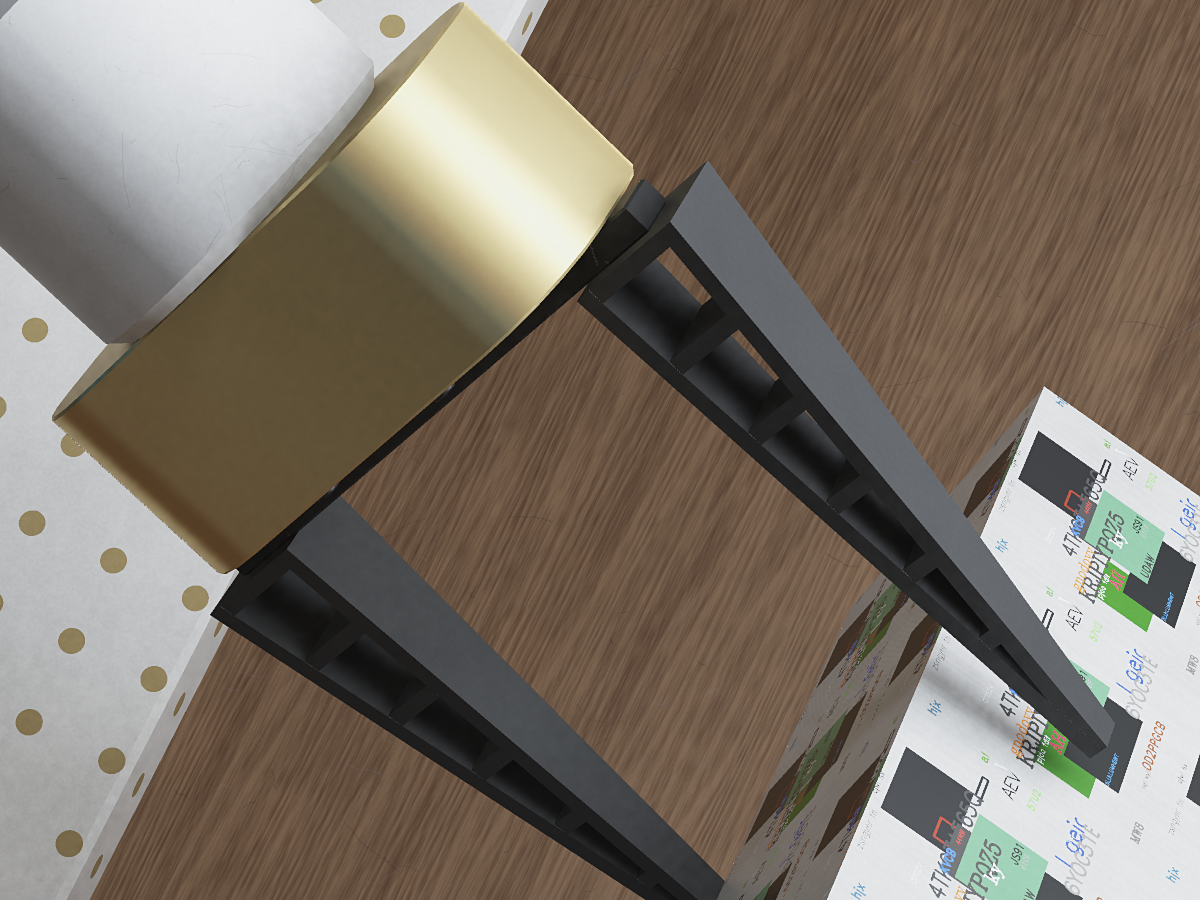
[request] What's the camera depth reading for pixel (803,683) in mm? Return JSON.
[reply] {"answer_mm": 1797}
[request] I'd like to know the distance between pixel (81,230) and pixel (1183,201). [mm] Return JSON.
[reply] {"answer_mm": 1281}
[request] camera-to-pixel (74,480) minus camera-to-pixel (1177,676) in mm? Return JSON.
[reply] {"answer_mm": 146}
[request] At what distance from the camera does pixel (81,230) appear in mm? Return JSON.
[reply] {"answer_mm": 648}
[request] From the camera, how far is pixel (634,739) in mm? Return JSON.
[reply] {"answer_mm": 1788}
